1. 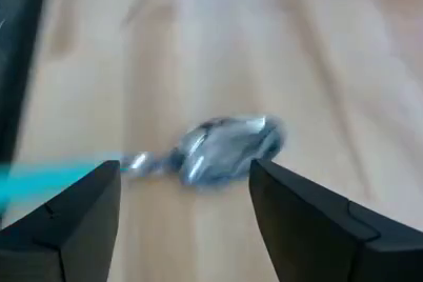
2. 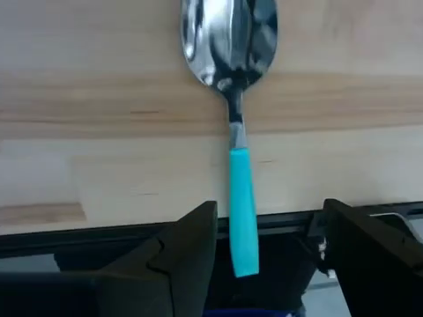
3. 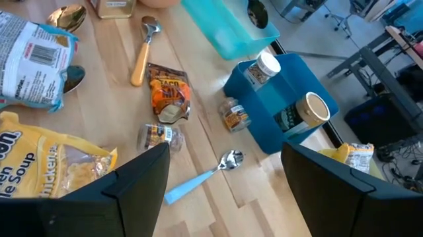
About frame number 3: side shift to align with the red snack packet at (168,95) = 8 cm to the left
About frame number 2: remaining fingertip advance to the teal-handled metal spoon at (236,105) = 4 cm
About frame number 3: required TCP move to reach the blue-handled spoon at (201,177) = 2 cm to the left, 14 cm down, 17 cm forward
